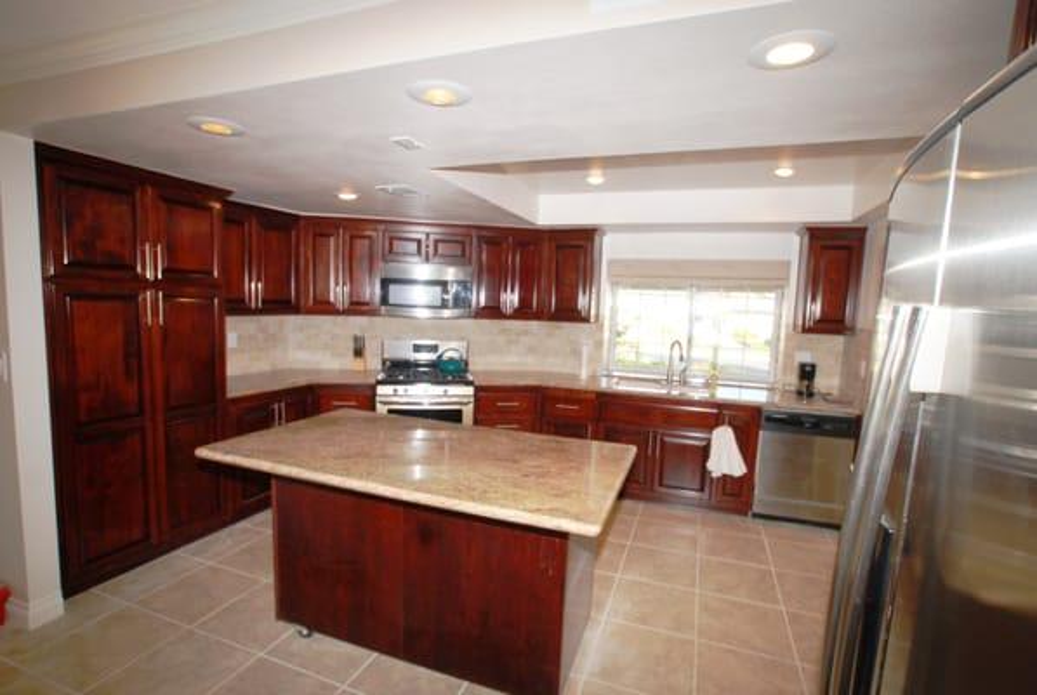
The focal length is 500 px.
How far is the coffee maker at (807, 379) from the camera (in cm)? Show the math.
Edge pixels: (808, 361), (805, 398)
Physical span ≈ 30.2 cm
Span in the image = √((808 - 805)² + (398 - 361)²) = 37 px
Depth = focal length × physical span / span in the image = 500 × 30.2 / 37 = 408.1 cm
